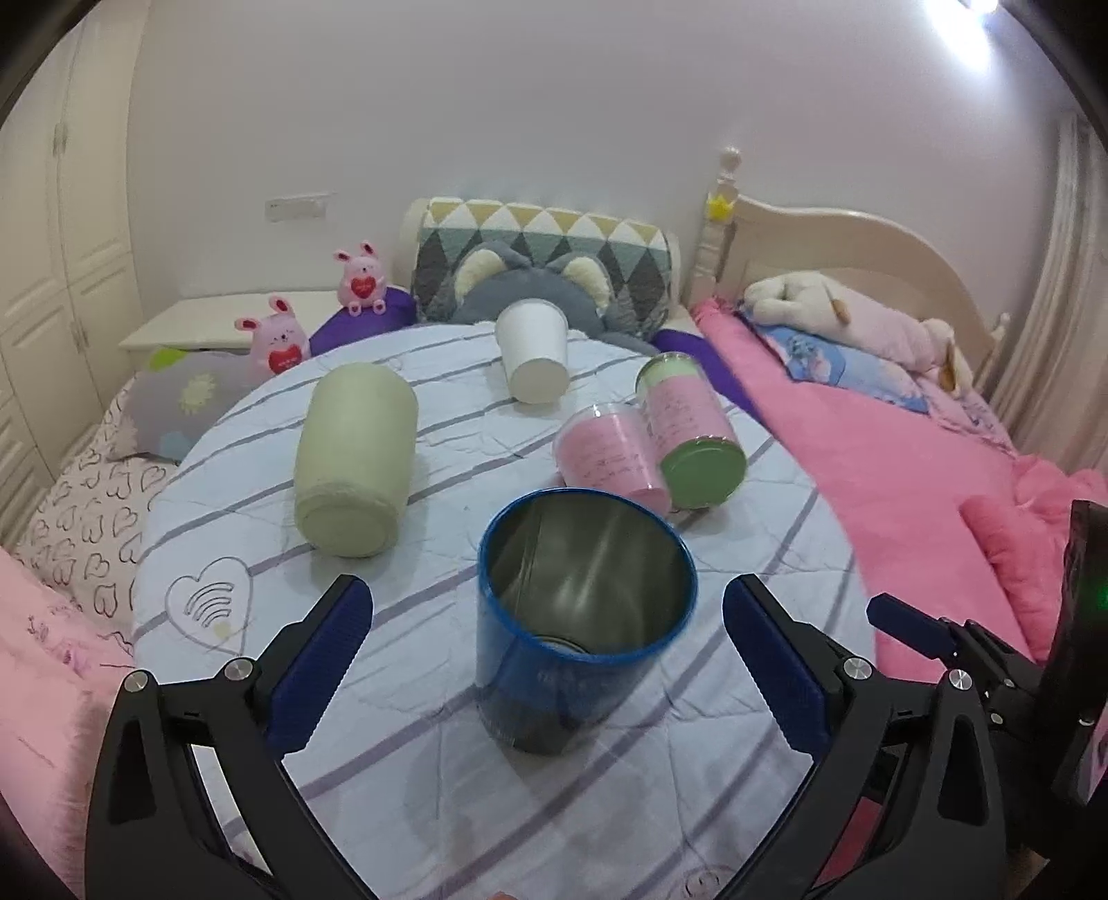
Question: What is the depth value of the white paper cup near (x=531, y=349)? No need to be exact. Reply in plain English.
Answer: Estimated at 35 cm.

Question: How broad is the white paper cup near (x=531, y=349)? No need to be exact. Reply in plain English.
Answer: Best guess: 6 cm.

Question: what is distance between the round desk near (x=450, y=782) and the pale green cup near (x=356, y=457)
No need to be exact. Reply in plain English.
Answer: 16 cm or so.

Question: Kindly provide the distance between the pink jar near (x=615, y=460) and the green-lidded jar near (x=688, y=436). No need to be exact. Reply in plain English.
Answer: About 6 cm apart.

